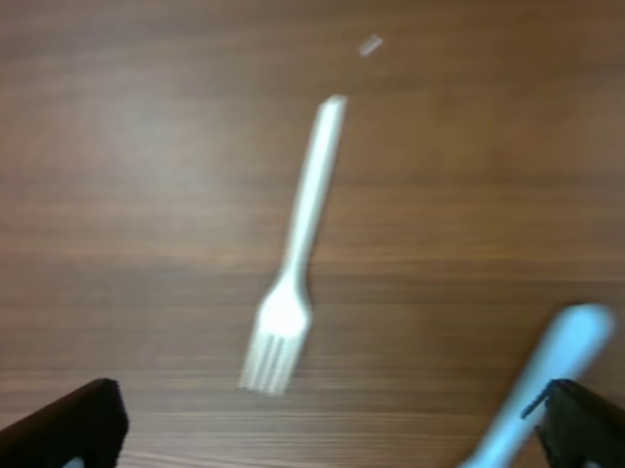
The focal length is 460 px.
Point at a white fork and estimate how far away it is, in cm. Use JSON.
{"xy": [295, 253], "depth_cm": 26.5}
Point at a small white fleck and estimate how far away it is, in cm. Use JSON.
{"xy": [370, 47], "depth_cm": 25.5}
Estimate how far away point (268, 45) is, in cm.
26.1
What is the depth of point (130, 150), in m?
0.28
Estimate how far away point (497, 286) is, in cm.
25.5
